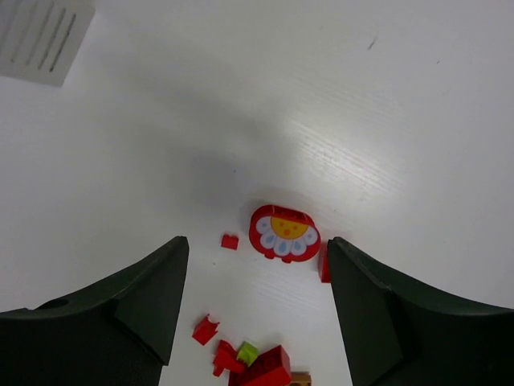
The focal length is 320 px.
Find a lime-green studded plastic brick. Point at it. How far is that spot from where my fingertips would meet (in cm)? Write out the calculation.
Where the fingertips would meet: pixel (256, 243), depth ≈ 14.9 cm
Lime-green studded plastic brick: pixel (249, 353), depth ≈ 32.1 cm
Forward = object depth - fingertip depth = 32.1 - 14.9 = 17.2 cm
Right of the fingertips ≈ -1.1 cm
Down from the fingertips ≈ 13.8 cm
Distance = √(forward² + right² + down²) = √(17.2² + (-1.1)² + 13.8²) = 22.1 cm
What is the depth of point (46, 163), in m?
0.292
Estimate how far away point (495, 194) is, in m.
0.296
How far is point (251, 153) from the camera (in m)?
0.290
